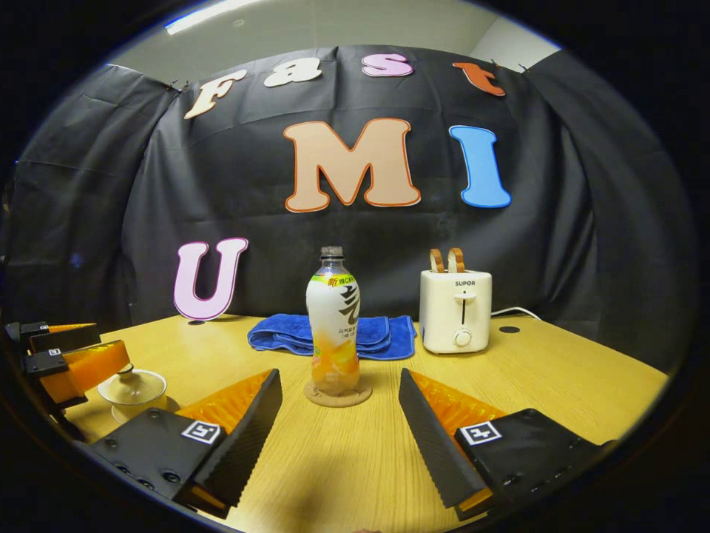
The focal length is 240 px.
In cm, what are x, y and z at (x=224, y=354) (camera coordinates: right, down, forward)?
(-25.4, 19.3, 38.4)

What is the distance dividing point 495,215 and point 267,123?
32.39 inches

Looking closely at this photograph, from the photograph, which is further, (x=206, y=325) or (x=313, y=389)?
(x=206, y=325)

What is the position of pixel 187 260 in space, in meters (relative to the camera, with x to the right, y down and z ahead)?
(-0.608, -0.030, 0.712)

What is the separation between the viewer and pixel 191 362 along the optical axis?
12.83 inches

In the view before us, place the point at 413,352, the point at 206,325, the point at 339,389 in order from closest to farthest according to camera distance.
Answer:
the point at 339,389, the point at 413,352, the point at 206,325

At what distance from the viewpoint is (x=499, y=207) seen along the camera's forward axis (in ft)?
1.92

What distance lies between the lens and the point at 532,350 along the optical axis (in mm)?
335

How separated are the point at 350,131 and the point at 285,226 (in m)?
0.39

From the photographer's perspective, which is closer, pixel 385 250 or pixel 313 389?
pixel 313 389

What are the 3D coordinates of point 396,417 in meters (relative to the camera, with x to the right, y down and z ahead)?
(0.050, 0.197, 0.222)

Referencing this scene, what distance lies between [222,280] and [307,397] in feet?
1.79

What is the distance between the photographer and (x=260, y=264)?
709 millimetres

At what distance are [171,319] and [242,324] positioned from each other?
295 mm

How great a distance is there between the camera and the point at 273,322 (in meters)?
0.49

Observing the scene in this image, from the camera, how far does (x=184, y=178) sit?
0.67 metres

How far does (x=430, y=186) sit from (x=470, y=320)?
435 mm

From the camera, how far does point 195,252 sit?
714mm

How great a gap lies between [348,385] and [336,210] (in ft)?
1.71

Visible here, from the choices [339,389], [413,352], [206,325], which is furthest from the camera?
[206,325]

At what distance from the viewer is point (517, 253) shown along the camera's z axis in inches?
22.87

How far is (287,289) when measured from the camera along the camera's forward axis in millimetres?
700

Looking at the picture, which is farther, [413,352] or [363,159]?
[363,159]
